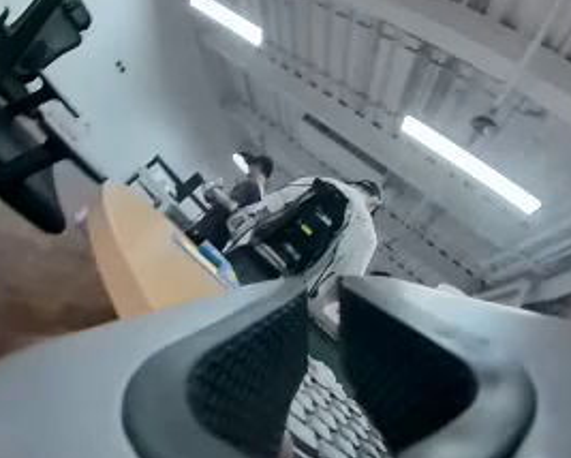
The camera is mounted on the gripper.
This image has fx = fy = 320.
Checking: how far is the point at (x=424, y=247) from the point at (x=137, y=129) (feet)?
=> 16.1
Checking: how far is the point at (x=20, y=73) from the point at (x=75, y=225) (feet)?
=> 4.1
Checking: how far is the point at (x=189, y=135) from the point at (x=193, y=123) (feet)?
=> 0.8
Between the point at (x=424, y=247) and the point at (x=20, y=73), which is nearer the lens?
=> point at (x=20, y=73)
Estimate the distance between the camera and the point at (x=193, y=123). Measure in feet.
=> 18.1
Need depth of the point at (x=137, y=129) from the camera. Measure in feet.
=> 15.9
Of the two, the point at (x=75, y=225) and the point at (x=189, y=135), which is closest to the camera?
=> point at (x=75, y=225)
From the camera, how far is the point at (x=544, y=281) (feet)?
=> 9.8
